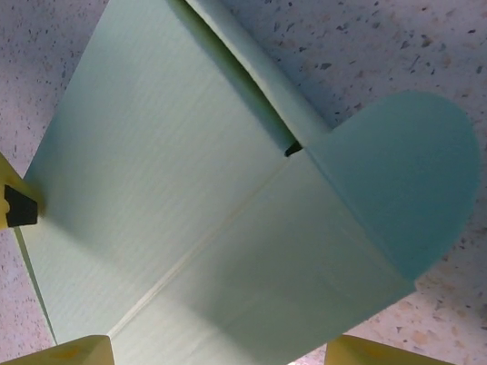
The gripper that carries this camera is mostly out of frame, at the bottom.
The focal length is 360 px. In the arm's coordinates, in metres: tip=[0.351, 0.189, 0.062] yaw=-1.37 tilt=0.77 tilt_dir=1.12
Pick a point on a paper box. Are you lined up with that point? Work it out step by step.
Paper box: pixel (193, 208)
Where the gripper would land if lowered vertically: (237, 343)
Gap right in the image ≈ -0.017 m
Gap up in the image ≈ 0.038 m
Image right, in the arm's axes = (cos(yaw), sin(yaw)) = (cos(-1.37), sin(-1.37)) = (0.199, -0.980)
Image up, in the arm's axes = (-sin(yaw), cos(yaw)) = (0.980, 0.199)
Move = gap right * image right + gap up * image up = -0.017 * (0.199, -0.980) + 0.038 * (0.980, 0.199) = (0.034, 0.024) m
Goal = tip + move = (0.351, 0.189) + (0.034, 0.024) = (0.385, 0.213) m
Length of the move = sqrt(0.034^2 + 0.024^2) = 0.042 m
Lined up (within 0.02 m)? 0.042 >= 0.02, so no
